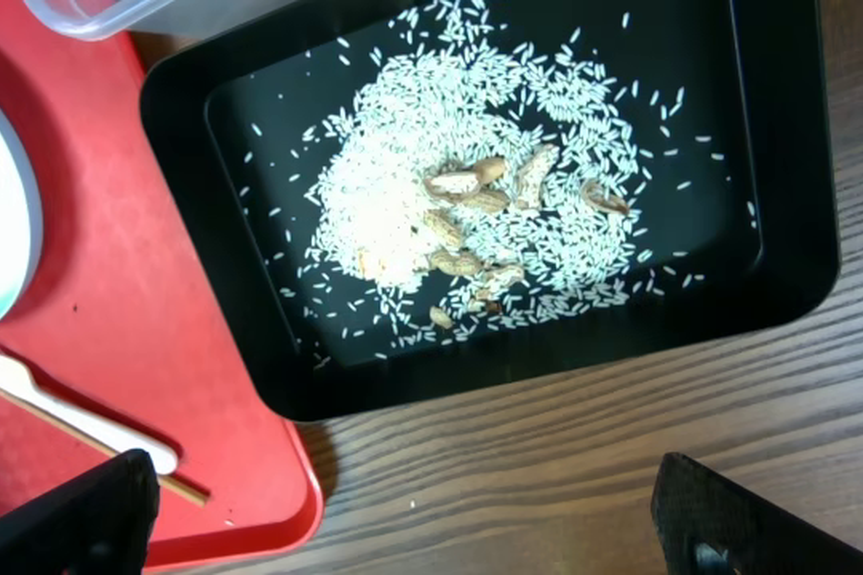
range to the black tray near <767, 176> from gripper tips - 22.8 centimeters
